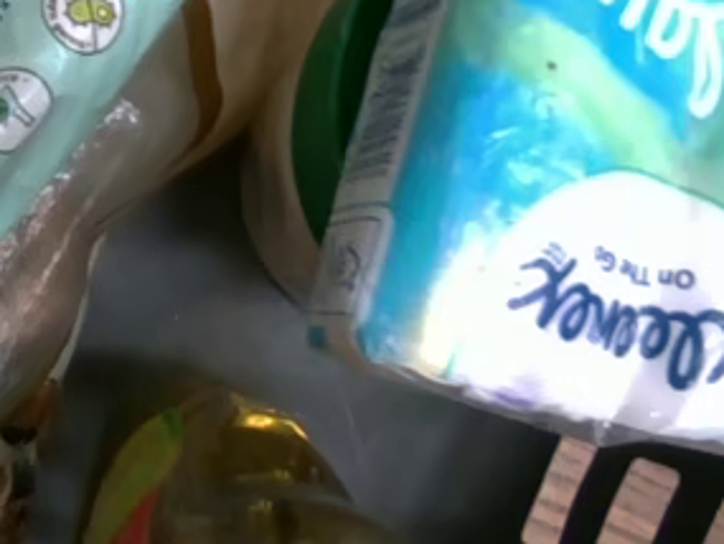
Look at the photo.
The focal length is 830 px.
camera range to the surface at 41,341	14.9 cm
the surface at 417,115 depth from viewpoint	8.6 cm
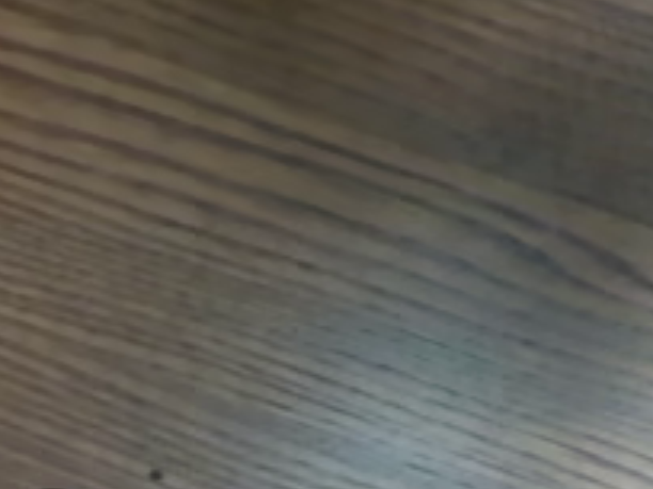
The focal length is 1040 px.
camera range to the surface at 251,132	22.5 cm
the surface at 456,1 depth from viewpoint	20.2 cm
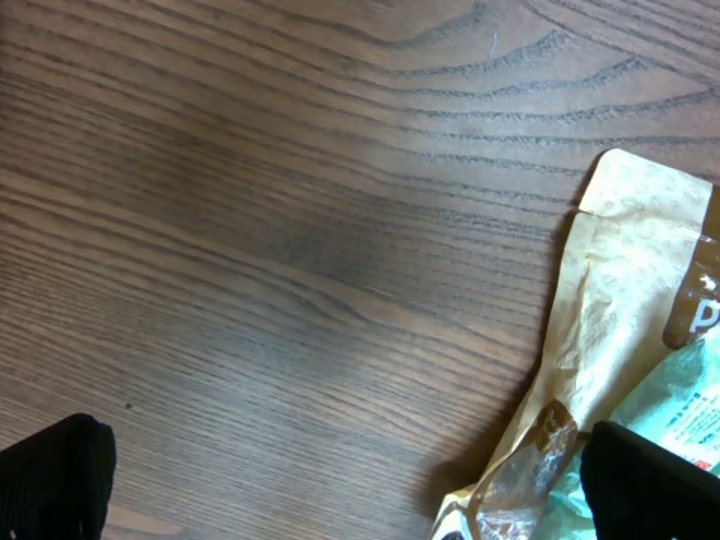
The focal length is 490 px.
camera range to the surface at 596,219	20.1 cm
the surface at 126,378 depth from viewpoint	23.1 cm
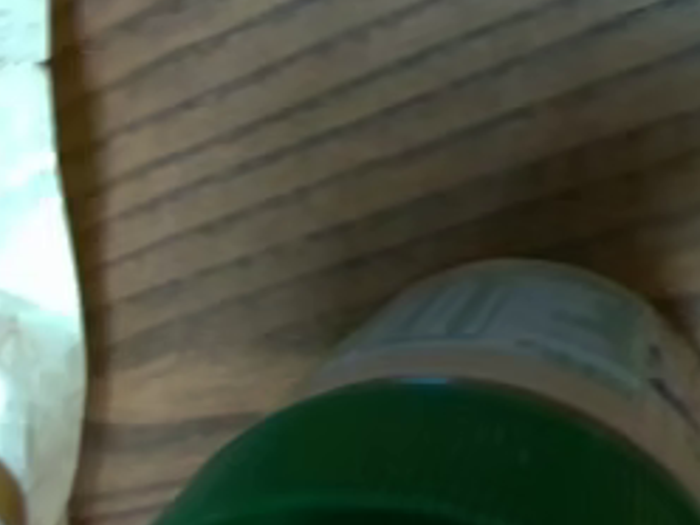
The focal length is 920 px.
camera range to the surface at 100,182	16.7 cm
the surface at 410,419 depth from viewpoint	8.1 cm
